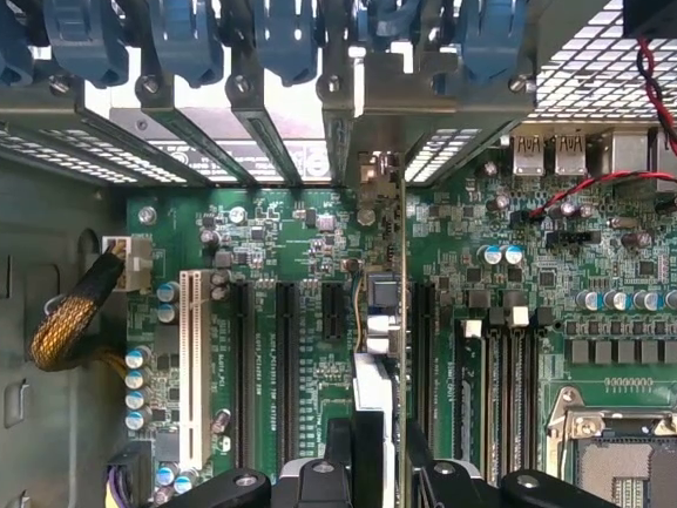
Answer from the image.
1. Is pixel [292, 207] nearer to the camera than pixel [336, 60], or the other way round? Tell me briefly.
Pixel [336, 60].
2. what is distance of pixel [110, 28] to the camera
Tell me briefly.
9.2 cm, roughly.
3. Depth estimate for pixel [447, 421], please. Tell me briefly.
About 20.9 cm from the camera.
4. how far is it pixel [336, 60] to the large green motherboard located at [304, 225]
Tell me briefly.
I'd say 11.6 cm.
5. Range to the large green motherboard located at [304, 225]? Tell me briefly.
The large green motherboard located at [304, 225] sits about 21.2 cm away.
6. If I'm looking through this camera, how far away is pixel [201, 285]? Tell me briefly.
It's 20.0 cm away.
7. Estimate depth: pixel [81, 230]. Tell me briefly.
19.0 cm, roughly.
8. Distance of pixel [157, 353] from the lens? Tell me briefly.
About 20.9 cm from the camera.
